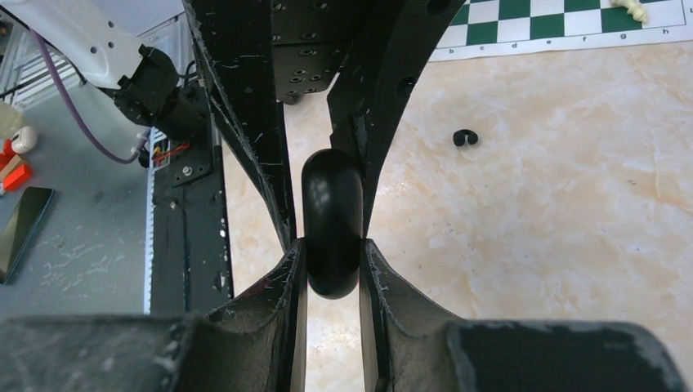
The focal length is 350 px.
In the comparison between point (x=137, y=158) and point (x=594, y=23), the closer to the camera is point (x=594, y=23).
The straight-line distance between point (x=477, y=49) and point (x=438, y=238) is 0.25 m.
Seen from the camera, point (x=77, y=158) lies at a depth of 0.62 m.
The depth of point (x=438, y=238) is 0.37 m.
Of point (x=477, y=49) and point (x=28, y=158), the shallower in depth is point (x=477, y=49).
In the real scene, point (x=98, y=18) and point (x=594, y=23) are separated by 0.56 m, point to point.
Along the camera's viewing axis, point (x=98, y=18) is 0.38 m out.
The vector from point (x=28, y=158) to point (x=137, y=158) has a length of 0.30 m.
